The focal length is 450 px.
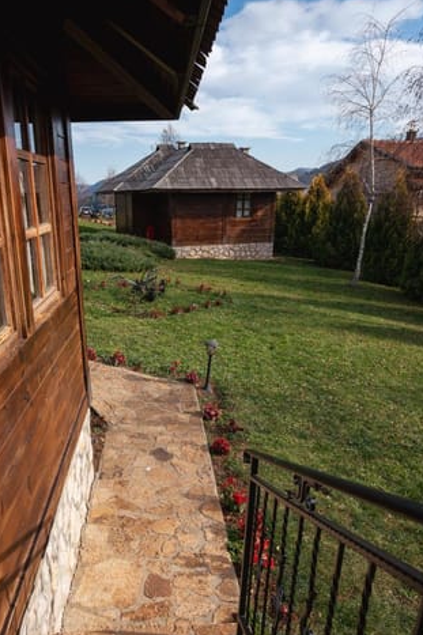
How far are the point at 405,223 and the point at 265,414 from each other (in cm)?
1460

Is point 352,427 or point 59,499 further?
point 352,427

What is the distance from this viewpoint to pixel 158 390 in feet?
22.0

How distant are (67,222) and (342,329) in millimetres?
8523

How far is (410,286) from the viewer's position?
641 inches

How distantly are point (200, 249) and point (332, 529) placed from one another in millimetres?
20499

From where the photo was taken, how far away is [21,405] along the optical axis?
220 cm

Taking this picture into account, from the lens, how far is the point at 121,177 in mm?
24834

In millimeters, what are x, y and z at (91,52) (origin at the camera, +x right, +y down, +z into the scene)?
(-968, -2087, 3770)

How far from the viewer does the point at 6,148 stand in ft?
7.18

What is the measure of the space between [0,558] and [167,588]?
1693 mm

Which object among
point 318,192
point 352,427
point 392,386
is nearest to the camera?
point 352,427

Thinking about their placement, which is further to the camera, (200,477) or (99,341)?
(99,341)

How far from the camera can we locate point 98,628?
273cm

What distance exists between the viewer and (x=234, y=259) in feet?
73.2

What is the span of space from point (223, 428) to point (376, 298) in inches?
452

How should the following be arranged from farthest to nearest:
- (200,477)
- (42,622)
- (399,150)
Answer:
(399,150), (200,477), (42,622)

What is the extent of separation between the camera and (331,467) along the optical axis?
16.7ft

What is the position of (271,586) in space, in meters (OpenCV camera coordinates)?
(0.45, 2.02, 3.23)

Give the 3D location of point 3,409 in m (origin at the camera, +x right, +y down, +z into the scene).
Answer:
(-0.94, 0.42, 1.93)

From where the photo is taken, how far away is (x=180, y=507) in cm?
402

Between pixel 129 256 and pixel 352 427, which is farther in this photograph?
pixel 129 256

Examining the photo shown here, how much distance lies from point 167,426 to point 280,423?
1561mm
